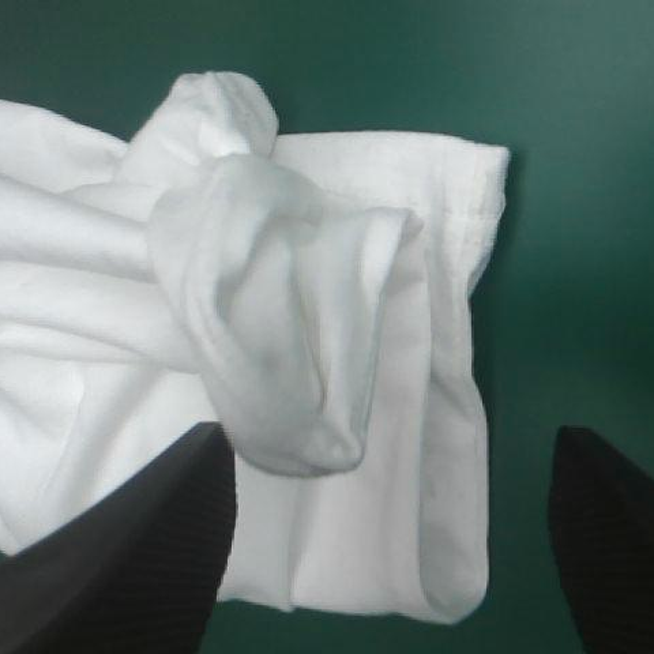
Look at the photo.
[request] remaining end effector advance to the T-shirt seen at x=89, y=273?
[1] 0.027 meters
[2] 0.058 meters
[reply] [2] 0.058 meters
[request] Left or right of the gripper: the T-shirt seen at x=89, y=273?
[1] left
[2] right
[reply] [1] left
